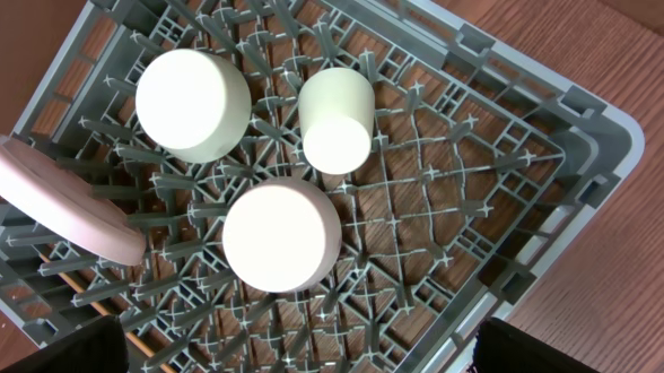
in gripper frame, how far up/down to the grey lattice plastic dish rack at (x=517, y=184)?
65 millimeters down
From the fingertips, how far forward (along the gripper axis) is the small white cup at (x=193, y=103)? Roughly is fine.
around 290 millimeters
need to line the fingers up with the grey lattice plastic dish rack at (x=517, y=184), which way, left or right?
right
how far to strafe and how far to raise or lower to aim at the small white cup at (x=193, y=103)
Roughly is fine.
105 millimeters left / 11 millimeters up
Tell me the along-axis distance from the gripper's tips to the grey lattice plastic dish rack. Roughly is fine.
around 270 millimeters
